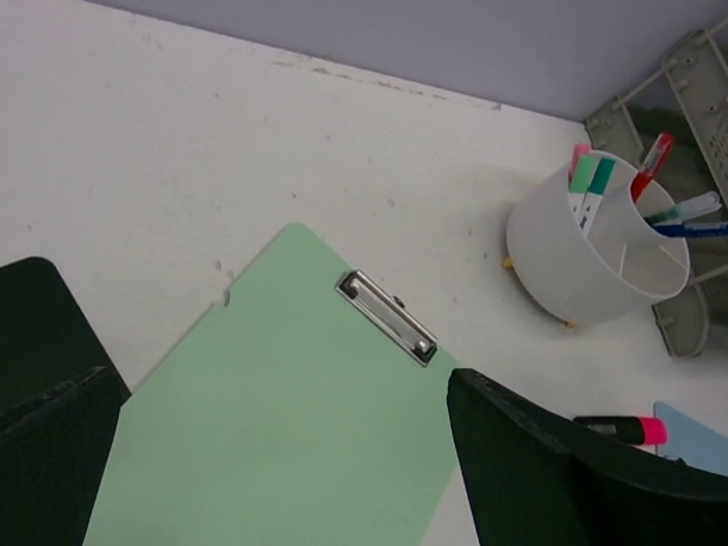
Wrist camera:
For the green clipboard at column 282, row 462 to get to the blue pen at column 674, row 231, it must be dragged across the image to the right.
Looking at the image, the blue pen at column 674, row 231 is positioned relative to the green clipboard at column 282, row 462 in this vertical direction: up.
